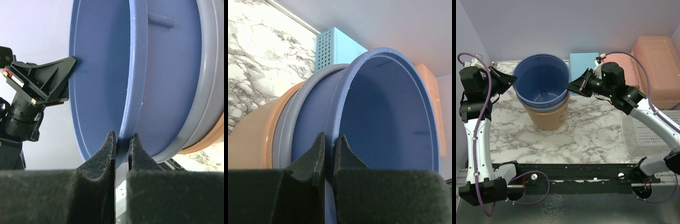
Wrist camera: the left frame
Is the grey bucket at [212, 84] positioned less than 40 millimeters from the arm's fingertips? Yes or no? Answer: no
